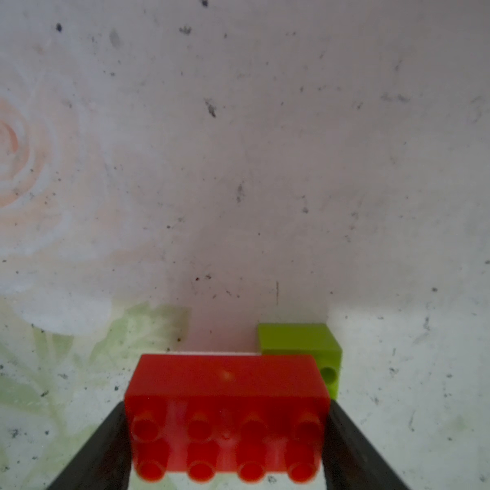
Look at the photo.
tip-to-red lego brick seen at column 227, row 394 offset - left: 0.1 cm, up: 1.6 cm, back: 0.6 cm
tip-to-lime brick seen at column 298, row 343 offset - right: 2.8 cm, up: 0.8 cm, forward: 2.3 cm
